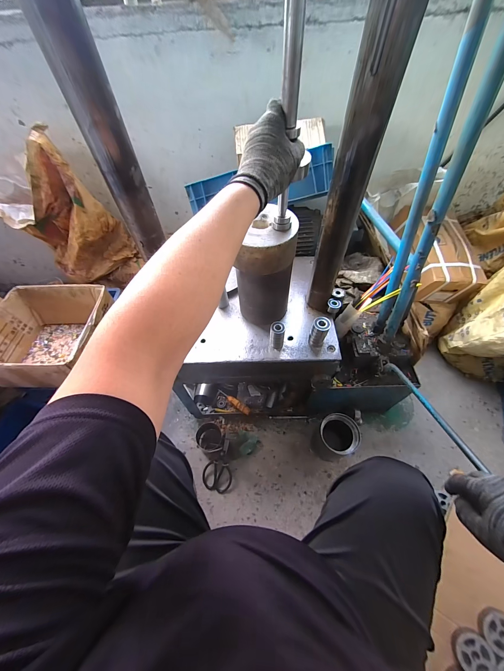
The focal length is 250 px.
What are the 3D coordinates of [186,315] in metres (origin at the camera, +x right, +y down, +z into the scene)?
(-0.063, -0.020, 0.242)

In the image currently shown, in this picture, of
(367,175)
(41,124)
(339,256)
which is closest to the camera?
(367,175)

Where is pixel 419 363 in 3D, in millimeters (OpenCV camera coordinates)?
(722, 122, 1080)

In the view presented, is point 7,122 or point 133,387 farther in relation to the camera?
point 7,122

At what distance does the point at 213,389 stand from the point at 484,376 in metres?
1.12

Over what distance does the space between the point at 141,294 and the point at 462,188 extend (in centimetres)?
145.8

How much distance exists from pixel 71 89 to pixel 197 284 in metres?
0.34

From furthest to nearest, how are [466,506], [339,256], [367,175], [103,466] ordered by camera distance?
[339,256] → [367,175] → [466,506] → [103,466]

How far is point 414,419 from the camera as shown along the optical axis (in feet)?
3.13

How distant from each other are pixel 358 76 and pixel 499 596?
113.4 cm

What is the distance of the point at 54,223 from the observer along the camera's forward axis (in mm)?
978

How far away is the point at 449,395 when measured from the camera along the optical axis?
3.368ft

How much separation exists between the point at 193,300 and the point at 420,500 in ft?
1.56

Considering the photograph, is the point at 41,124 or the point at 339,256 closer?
the point at 339,256

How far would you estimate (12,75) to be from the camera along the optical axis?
76.8 cm

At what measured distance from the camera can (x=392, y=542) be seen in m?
0.39

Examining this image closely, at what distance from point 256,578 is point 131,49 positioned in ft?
4.09

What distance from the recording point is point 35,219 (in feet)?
2.91

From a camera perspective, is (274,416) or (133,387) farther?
(274,416)

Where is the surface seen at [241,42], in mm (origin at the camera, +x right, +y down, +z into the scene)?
(-28, -823, 704)

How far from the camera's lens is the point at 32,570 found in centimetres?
13.2

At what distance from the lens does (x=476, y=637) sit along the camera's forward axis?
0.60 m

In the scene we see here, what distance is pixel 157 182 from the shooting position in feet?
3.33
